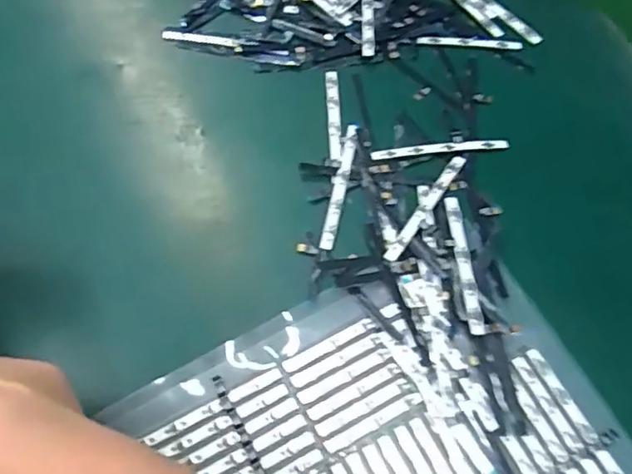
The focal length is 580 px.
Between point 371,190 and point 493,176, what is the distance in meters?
0.053

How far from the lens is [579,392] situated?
8.37 inches

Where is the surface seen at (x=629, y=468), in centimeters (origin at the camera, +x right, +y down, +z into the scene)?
(11.0, 8.1, 20.2)

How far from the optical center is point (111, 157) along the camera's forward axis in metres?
0.257

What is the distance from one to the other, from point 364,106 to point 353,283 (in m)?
0.085

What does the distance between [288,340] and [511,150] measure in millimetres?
128

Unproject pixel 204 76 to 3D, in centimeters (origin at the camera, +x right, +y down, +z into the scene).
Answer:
(-5.3, -7.5, 27.2)

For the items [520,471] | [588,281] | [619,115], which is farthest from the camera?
[619,115]

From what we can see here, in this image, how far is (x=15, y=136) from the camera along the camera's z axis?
26.6 centimetres

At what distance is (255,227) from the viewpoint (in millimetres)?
239

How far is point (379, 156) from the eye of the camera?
250mm

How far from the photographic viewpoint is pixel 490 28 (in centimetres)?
27.9

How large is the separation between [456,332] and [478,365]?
1.4 cm

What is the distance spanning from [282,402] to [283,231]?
0.069 metres

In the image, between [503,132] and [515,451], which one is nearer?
[515,451]

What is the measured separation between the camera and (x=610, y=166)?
9.82 inches

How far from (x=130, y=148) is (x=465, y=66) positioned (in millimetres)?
159

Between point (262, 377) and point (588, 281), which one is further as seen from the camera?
point (588, 281)

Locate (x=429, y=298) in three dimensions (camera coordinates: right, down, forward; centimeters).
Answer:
(4.4, 2.4, 22.2)

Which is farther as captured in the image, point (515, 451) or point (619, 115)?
point (619, 115)

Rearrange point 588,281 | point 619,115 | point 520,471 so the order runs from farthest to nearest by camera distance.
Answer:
point 619,115 > point 588,281 > point 520,471

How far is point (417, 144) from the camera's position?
25.2 centimetres

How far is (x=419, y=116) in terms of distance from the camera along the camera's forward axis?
0.260 m
